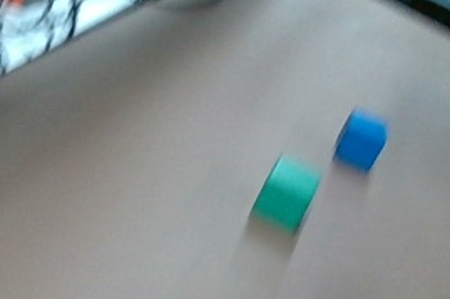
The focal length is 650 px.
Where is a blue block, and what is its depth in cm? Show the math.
Location: (363, 136)
Endpoints: (350, 164), (373, 117)
Size in the image = sqrt((373 - 350)**2 + (164 - 117)**2) = 52 px
Actual size ~ 6.5 cm
Depth = focal length * actual size / size in the image = 650 * 6.5 / 52 = 81.2 cm
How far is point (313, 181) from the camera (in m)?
0.669
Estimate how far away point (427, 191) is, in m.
0.867
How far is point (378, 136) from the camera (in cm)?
81.0
